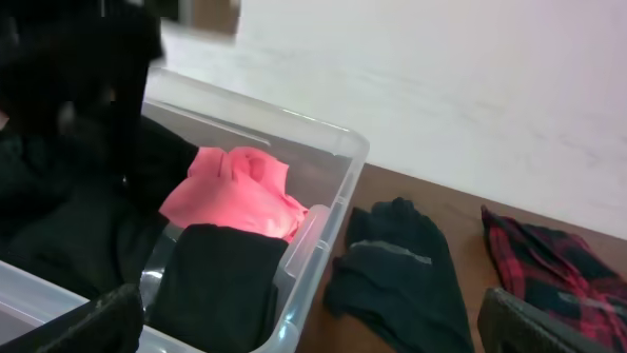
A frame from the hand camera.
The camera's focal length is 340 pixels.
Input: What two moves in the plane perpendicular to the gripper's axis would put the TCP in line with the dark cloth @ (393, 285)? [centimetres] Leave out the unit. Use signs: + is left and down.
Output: -7.5, 13.9
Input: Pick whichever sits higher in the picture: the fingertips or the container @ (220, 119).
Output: the container @ (220, 119)
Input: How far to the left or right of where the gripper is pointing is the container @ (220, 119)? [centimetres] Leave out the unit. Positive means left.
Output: 10.4
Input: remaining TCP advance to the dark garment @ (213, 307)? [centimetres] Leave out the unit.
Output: 7.5
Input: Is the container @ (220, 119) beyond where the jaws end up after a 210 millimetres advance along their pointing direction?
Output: yep
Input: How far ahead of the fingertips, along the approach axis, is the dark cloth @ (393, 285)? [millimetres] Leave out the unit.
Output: 177
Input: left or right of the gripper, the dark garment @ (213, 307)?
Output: left
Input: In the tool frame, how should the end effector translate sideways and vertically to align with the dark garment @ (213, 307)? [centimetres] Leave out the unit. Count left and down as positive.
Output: 5.5, 7.0
